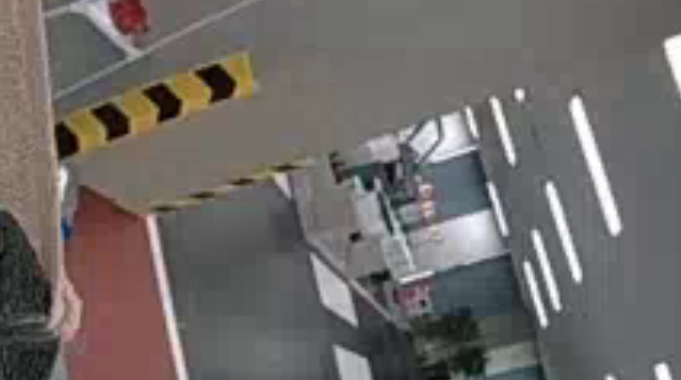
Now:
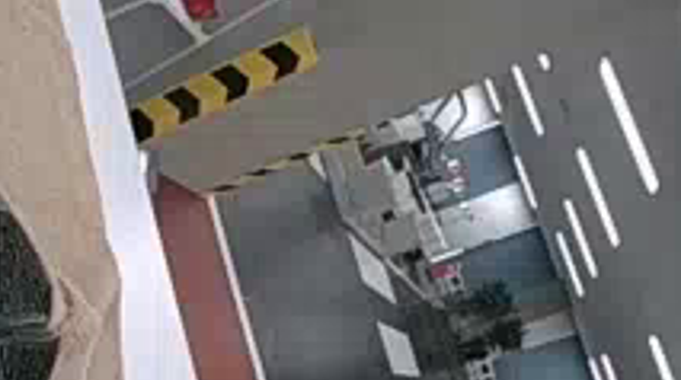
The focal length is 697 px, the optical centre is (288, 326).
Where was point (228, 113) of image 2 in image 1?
[160, 134]
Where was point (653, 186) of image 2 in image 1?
[616, 228]
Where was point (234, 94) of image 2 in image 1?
[166, 115]
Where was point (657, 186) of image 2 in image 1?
[619, 229]
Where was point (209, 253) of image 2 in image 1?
[142, 276]
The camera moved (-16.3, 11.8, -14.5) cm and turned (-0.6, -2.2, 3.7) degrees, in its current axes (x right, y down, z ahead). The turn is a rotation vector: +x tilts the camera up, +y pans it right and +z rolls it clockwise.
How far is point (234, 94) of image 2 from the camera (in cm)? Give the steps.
Match in image 1: (166, 115)
Lens distortion: small
Corrected for the turn = (166, 115) rotated by (0.6, 2.2, -3.7) degrees = (180, 116)
Disparity in x = 180 - 234 = -54 px
Pixels from centre = 180 - 288 = -108 px
Depth = (focal length * move right - pixels from centre * move ahead) / disparity = (697 * (-16.3) - (-108) * (-14.5)) / (-54) = (-11361.1 - 1566) / (-54) = -12927.1 / (-54) = 239.4 cm
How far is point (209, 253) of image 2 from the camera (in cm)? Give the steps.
Match in image 1: (142, 276)
Lens distortion: small
Corrected for the turn = (142, 276) rotated by (0.6, 2.2, -3.7) degrees = (166, 278)
Disparity in x = 166 - 209 = -43 px
Pixels from centre = 166 - 288 = -122 px
Depth = (focal length * move right - pixels from centre * move ahead) / disparity = (697 * (-16.3) - (-122) * (-14.5)) / (-43) = (-11361.1 - 1769) / (-43) = -13130.1 / (-43) = 305.4 cm
